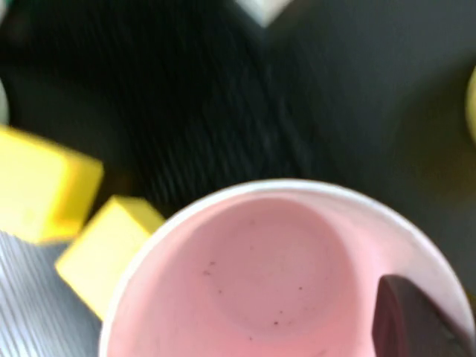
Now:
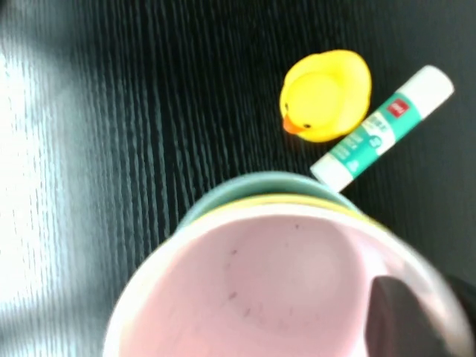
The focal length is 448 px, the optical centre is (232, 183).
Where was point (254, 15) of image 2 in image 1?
out of view
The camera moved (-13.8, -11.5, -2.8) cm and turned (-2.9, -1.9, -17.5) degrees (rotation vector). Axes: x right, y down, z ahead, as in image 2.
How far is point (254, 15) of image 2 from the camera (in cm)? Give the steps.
Match in image 1: out of view, so can't triangulate
Estimated depth ~ 26.6 cm
